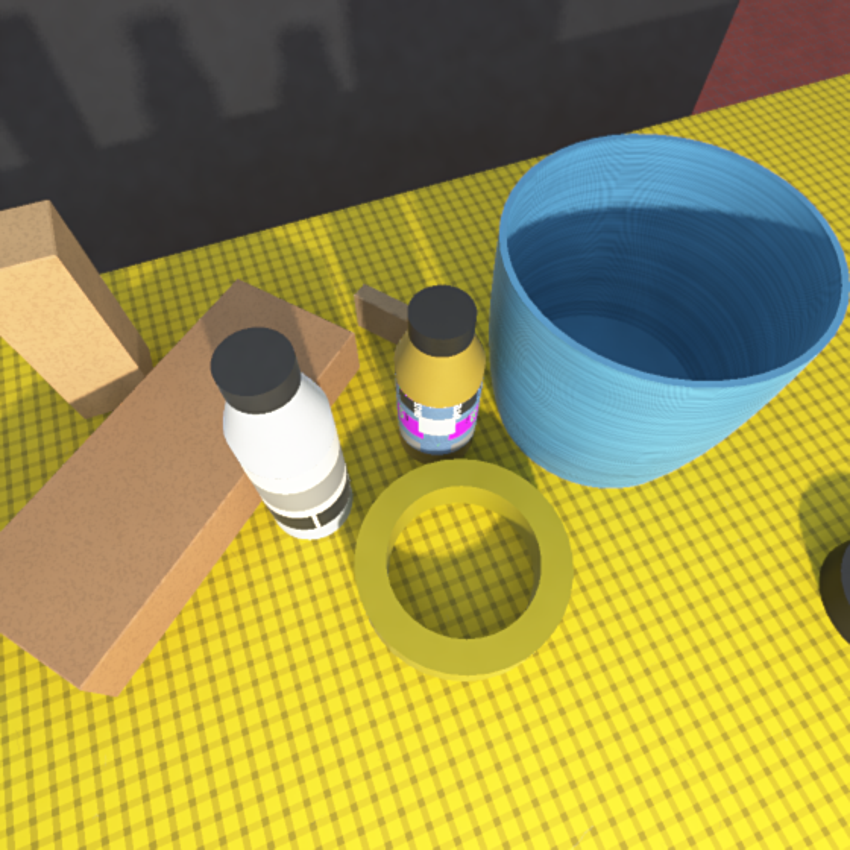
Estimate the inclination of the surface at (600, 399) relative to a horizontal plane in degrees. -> Roughly 89°.
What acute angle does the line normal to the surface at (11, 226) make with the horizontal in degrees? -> Roughly 90°.
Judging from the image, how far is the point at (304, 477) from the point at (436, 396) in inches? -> Roughly 2.8 inches.
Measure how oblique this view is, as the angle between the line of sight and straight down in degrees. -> Roughly 29°.
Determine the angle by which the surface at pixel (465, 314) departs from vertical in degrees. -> Roughly 90°.
